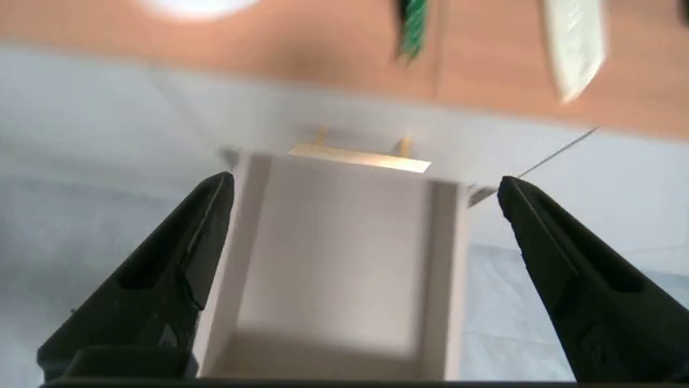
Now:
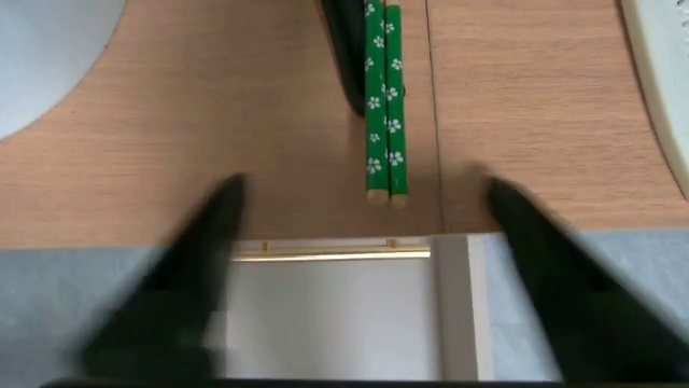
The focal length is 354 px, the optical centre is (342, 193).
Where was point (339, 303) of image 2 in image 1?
[344, 250]
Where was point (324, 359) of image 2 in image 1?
[323, 294]
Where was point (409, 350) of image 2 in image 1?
[394, 302]
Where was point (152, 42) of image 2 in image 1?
out of view
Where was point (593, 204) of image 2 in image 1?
[508, 93]
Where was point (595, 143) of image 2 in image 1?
[514, 67]
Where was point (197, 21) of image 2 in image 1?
out of view
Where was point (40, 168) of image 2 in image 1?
[232, 31]
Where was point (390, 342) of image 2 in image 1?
[379, 290]
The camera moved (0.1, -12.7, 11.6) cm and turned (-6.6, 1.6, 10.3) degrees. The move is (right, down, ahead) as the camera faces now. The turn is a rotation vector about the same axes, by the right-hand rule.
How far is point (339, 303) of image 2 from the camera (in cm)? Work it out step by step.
Match in image 1: (344, 250)
Lens distortion: small
Without the rotation = (344, 250) rotated by (6.6, -1.6, -10.3) degrees = (341, 209)
Disparity in y = 209 − 303 = -94 px
Pixels from centre = 209 − 193 = 16 px
Depth = (focal length × move down − pixels from centre × move ahead) / disparity = (354 × (-12.7) − 16 × 11.6) / (-94) = (-4495.8 − 185.6) / (-94) = -4681.4 / (-94) = 49.8 cm
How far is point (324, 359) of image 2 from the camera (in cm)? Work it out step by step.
Match in image 1: (323, 294)
Lens distortion: small
Without the rotation = (323, 294) rotated by (6.6, -1.6, -10.3) degrees = (328, 254)
Disparity in y = 254 − 359 = -105 px
Pixels from centre = 254 − 193 = 61 px
Depth = (focal length × move down − pixels from centre × move ahead) / disparity = (354 × (-12.7) − 61 × 11.6) / (-105) = (-4495.8 − 707.6) / (-105) = -5203.4 / (-105) = 49.6 cm
